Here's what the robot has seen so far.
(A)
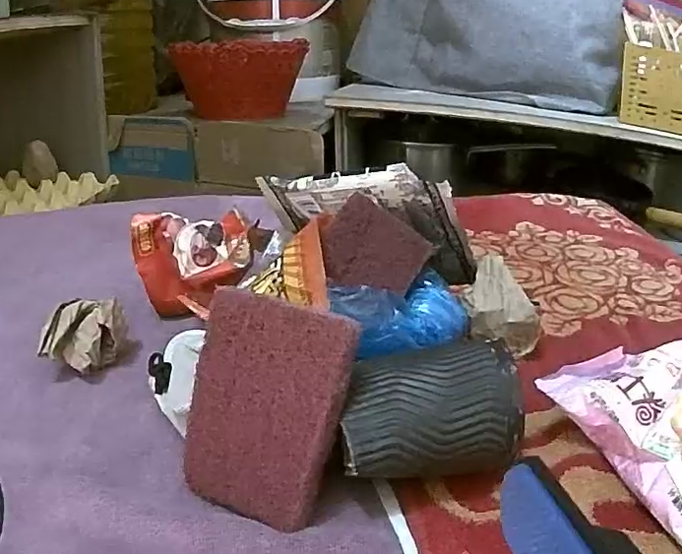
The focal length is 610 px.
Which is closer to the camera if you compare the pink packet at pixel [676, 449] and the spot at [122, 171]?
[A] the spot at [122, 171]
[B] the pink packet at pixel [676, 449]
B

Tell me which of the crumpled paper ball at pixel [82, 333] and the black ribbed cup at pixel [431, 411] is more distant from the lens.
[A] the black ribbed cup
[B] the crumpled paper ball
B

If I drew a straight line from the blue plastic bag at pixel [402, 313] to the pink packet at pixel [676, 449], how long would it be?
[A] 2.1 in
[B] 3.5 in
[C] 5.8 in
C

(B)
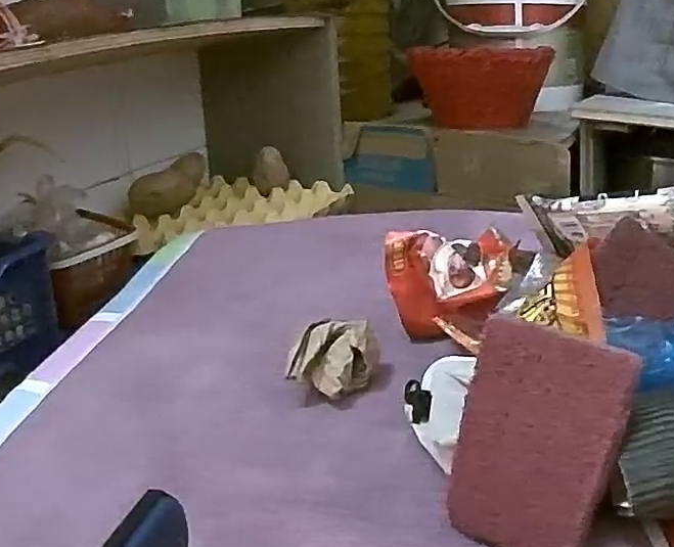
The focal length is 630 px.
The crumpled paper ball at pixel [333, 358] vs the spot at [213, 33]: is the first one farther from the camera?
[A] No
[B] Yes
A

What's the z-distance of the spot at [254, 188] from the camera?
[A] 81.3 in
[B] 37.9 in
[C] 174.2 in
B

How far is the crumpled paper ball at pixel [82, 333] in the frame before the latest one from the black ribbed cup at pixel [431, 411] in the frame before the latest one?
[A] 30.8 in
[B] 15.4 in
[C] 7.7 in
C

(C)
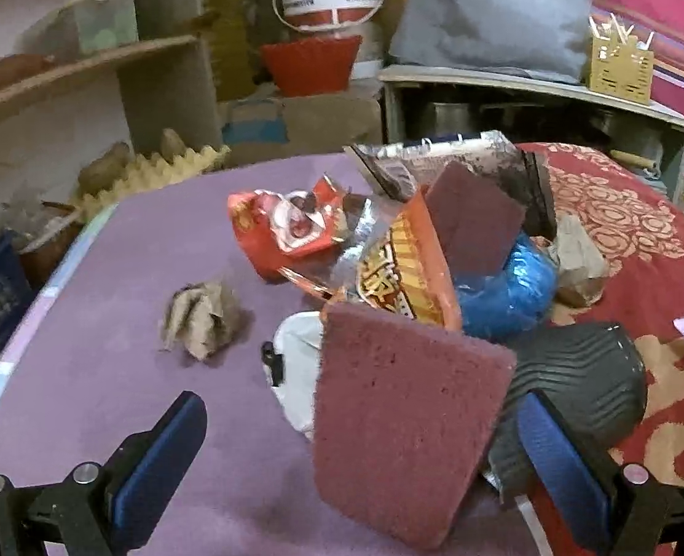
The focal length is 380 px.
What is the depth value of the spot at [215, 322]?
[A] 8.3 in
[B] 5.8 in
A

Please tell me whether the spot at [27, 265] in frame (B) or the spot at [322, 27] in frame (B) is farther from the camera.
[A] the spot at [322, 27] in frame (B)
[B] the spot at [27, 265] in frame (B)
A

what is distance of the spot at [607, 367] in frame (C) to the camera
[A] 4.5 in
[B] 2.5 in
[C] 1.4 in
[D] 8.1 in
A

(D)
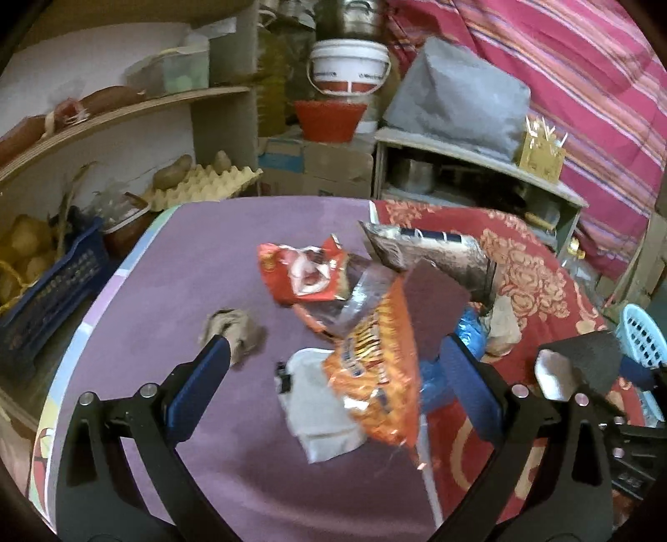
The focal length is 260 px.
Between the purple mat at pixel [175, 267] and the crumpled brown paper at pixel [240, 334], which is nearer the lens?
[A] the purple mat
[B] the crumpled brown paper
B

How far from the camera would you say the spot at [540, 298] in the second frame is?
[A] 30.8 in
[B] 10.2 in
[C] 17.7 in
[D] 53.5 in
B

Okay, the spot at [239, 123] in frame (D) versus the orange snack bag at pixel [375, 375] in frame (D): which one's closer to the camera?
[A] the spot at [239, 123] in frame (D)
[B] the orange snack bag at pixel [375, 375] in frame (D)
B

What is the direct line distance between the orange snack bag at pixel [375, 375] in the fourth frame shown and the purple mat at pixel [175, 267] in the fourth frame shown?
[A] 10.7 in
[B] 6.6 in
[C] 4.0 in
A

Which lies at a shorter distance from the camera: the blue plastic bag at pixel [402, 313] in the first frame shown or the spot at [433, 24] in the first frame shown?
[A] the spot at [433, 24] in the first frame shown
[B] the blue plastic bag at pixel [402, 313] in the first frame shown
B

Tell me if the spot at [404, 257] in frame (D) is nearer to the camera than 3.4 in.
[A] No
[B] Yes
A

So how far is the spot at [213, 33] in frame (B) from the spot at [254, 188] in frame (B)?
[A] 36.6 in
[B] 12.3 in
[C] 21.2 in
B

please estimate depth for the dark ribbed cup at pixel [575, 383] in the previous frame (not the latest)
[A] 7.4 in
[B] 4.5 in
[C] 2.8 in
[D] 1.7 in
B

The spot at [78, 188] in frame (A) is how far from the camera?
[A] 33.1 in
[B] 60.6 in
A

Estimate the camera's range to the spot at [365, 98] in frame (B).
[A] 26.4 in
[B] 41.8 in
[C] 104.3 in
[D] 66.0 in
B

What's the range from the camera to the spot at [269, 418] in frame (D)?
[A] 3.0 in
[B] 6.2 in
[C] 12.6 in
B

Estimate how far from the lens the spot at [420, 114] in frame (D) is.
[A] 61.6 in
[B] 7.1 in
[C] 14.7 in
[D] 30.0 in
D

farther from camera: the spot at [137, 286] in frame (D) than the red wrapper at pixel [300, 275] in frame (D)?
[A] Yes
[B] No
A

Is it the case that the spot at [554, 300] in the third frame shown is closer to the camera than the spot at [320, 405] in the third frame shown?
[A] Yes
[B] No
B

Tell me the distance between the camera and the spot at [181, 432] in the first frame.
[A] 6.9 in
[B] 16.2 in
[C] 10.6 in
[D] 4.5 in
C

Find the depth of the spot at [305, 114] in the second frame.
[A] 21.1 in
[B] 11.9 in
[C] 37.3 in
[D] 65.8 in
C

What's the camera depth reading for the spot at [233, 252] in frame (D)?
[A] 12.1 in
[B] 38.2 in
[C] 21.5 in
A

